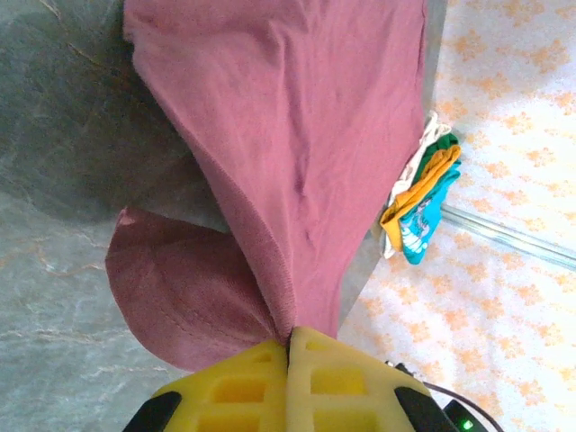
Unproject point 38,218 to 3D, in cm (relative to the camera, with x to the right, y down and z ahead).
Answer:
(-11.5, 0.1, 16.5)

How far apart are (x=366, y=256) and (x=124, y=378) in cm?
59.1

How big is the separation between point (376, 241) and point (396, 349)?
27.8cm

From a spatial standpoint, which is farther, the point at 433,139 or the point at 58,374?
the point at 433,139

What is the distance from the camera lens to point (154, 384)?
0.972ft

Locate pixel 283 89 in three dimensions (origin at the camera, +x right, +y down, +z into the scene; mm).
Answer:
(0, -96, 265)

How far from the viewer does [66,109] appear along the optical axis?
0.512ft

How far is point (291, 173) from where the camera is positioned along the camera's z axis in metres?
0.331

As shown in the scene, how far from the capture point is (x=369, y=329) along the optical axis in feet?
2.912

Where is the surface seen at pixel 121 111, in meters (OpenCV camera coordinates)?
(-0.082, -0.053, 0.178)

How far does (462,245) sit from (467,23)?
1.873ft

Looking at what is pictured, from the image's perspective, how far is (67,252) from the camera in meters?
0.184

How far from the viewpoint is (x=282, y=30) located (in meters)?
0.237

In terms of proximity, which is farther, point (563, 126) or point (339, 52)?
point (563, 126)

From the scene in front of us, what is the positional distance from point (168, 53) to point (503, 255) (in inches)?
39.04

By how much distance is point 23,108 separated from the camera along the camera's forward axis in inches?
5.62

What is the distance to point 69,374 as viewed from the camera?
0.217 metres

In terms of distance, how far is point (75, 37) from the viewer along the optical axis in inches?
5.83

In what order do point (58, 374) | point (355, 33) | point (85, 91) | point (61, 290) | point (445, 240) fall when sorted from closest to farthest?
point (85, 91) → point (61, 290) → point (58, 374) → point (355, 33) → point (445, 240)

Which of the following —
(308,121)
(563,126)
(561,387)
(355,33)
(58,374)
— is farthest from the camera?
(561,387)

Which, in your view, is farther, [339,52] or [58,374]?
[339,52]

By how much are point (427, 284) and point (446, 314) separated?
0.284 ft

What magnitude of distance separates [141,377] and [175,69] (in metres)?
0.232
